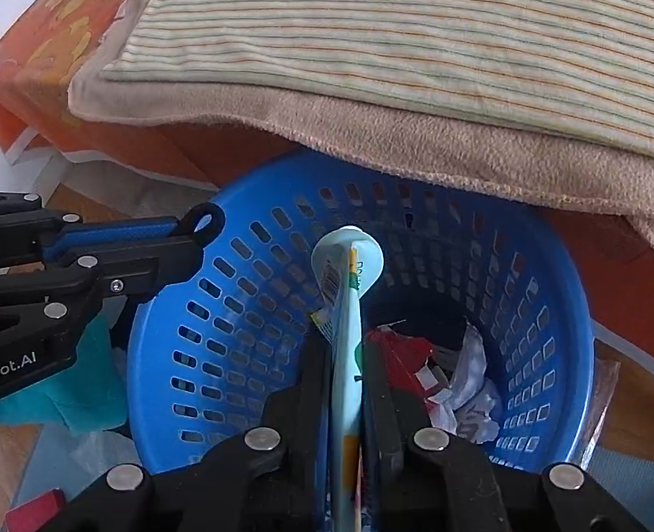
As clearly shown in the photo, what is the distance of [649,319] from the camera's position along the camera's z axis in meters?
0.226

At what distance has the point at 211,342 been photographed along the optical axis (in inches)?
12.31

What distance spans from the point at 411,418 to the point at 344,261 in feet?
0.159

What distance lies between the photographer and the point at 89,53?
1.106 feet

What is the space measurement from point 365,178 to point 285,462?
8.76 inches

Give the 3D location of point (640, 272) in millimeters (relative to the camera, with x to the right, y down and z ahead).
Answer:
(166, 6, 191)

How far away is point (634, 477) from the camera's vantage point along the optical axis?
1.066 ft

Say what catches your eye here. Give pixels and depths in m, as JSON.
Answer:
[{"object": "flattened light-blue tube", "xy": [349, 312], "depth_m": 0.112}, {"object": "red wrapper", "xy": [404, 355], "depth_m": 0.351}, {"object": "blue perforated basket", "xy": [246, 312], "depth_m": 0.344}]

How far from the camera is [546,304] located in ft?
0.696

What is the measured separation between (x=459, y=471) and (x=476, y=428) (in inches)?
11.82

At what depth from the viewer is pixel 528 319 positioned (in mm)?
254

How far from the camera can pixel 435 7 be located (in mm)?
203

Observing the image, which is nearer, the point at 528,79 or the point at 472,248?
the point at 528,79

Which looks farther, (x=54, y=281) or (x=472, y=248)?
(x=472, y=248)

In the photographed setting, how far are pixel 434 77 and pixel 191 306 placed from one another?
0.703 feet

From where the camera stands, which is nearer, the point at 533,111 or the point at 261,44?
the point at 533,111

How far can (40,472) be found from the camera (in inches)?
21.48

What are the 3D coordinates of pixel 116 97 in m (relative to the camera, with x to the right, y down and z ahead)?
(-0.153, -0.119, 0.276)
